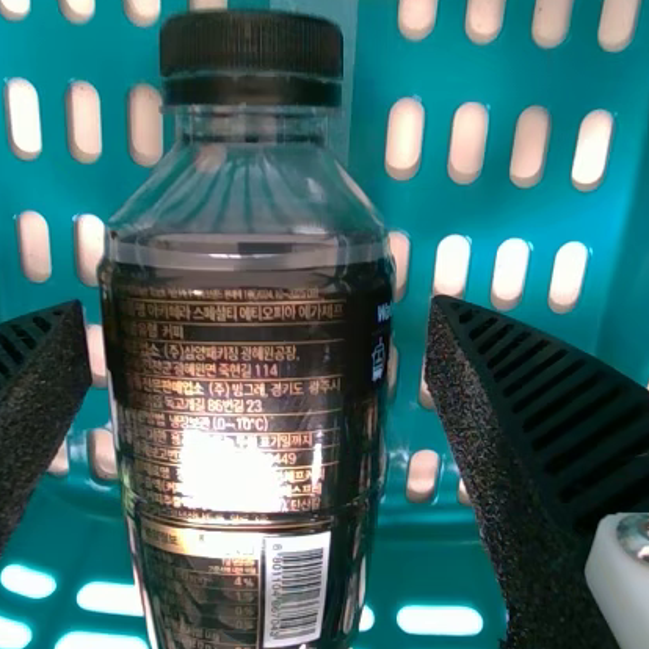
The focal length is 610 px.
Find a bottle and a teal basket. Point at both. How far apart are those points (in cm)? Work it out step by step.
Bottle: pixel (245, 271), depth ~ 11.1 cm
Teal basket: pixel (566, 132), depth ~ 17.0 cm
Difference across the image ~ 9.6 cm
Depth difference = 17.0 - 11.1 = 5.9 cm
Distance = sqrt(difference across the image**2 + depth difference**2) = sqrt(9.6**2 + 5.9**2) = 11.3 cm
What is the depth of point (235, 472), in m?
0.12
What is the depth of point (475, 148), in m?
0.17
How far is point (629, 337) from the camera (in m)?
0.18
